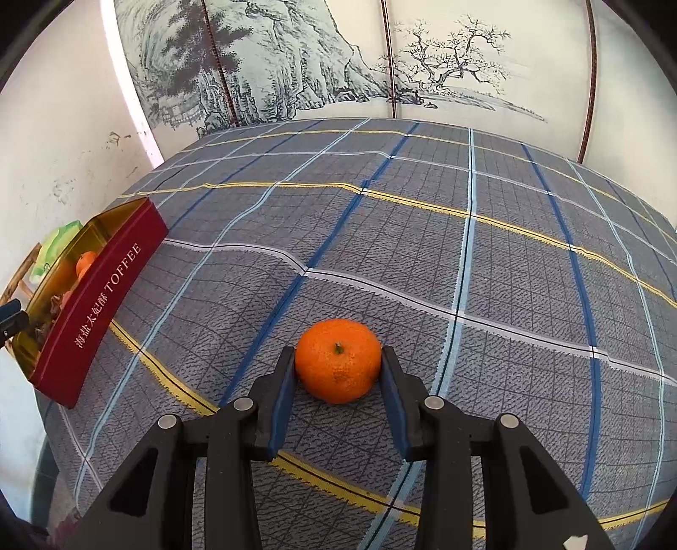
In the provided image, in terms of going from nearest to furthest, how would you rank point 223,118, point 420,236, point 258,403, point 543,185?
point 258,403 < point 420,236 < point 543,185 < point 223,118

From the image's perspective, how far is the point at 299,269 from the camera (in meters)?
0.180

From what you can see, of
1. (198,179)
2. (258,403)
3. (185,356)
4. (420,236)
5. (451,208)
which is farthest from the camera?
(198,179)

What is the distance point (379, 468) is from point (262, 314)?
111mm

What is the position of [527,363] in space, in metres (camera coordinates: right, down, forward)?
(0.106, 0.042, 0.112)

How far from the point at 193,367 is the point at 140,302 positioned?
0.356 ft

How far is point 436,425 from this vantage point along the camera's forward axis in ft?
0.223

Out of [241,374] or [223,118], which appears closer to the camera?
[241,374]

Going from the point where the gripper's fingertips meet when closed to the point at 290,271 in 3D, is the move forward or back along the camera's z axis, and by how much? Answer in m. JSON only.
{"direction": "forward", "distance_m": 0.048}

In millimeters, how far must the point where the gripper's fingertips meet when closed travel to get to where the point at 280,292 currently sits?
63

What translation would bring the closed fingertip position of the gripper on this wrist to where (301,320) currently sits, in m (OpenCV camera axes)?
(-0.022, -0.017, 0.023)

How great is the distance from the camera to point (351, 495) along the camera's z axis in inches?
3.45

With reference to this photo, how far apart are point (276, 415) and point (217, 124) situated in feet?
3.057

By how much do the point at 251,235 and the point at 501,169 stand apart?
0.310 meters

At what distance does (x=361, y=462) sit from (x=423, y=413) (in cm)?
4.8

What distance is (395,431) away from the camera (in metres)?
0.077

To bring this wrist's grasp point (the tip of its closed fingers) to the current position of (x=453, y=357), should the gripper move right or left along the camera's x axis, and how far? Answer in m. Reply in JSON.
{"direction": "right", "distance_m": 0.061}

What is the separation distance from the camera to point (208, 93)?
23.32 inches

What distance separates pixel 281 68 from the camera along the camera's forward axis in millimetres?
502

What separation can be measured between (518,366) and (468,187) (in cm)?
19.5

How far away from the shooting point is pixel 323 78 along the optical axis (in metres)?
0.507

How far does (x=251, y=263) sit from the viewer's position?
0.190 meters

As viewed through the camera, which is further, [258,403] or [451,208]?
[451,208]

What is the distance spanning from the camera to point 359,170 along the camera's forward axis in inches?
10.89

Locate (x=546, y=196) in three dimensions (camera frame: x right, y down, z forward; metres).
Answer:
(0.246, -0.107, 0.217)

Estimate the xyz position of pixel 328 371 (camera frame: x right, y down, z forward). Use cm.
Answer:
(-0.3, 3.4, 10.1)

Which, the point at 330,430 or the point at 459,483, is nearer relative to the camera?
the point at 459,483
